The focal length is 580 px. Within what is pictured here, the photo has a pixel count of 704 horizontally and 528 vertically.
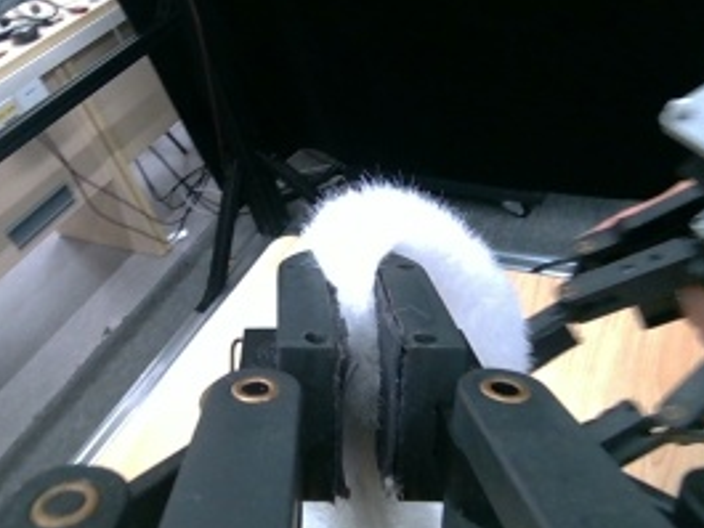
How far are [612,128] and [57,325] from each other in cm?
159.4

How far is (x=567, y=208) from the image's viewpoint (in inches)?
61.60

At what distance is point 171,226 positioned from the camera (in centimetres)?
193.9

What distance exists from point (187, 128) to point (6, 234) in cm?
57.8

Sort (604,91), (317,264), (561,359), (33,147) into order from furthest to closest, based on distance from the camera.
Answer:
(33,147) > (604,91) > (561,359) > (317,264)

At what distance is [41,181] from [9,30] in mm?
450

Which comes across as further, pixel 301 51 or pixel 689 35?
pixel 301 51

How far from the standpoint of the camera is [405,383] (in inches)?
3.15

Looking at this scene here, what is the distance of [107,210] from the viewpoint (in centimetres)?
174.0

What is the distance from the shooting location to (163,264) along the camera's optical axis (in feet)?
5.910

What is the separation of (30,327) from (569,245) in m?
1.567

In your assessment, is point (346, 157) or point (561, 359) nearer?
point (561, 359)

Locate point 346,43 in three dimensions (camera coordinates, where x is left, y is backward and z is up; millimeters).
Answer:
(17, -1496, 569)

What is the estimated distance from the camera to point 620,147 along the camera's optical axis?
4.518 ft

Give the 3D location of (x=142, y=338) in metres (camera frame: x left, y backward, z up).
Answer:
(0.591, -1.568, -0.210)

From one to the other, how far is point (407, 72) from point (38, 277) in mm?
1399

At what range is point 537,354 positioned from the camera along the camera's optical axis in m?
0.246

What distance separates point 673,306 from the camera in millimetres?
254

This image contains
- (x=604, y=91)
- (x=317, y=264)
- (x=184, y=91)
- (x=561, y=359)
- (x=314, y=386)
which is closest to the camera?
(x=314, y=386)

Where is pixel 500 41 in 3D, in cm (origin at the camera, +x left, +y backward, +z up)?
(-32.5, -131.7, 49.4)

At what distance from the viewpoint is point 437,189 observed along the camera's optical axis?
5.528ft

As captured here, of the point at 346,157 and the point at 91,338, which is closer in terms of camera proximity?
the point at 91,338

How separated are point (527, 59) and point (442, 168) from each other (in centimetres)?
39.7
